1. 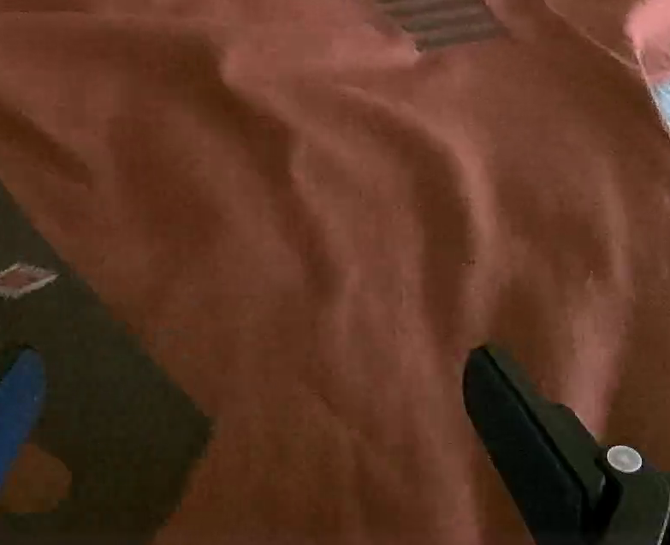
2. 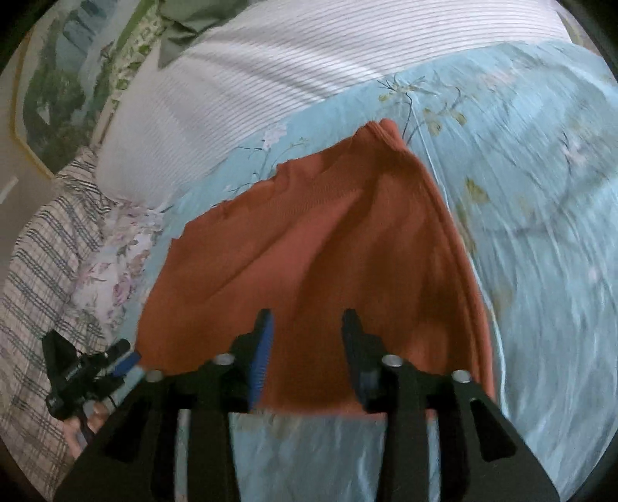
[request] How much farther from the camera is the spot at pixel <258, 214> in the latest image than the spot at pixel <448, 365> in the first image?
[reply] 3.9 in
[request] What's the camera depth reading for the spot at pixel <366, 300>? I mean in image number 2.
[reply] 5.5 in
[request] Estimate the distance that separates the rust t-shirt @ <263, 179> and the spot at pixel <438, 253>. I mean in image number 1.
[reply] 3.1 in
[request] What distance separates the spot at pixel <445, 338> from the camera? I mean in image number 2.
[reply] 3.8 in
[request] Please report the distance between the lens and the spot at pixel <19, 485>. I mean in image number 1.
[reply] 5.8 in
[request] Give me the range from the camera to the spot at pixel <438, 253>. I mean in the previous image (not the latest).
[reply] 8.6 in
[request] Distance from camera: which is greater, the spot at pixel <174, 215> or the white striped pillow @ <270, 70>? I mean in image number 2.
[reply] The spot at pixel <174, 215>
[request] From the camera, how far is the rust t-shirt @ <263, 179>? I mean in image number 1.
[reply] 8.4 in
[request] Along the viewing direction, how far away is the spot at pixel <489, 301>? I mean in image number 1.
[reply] 8.4 in
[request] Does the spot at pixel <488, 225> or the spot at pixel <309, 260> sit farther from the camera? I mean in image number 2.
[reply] The spot at pixel <309, 260>
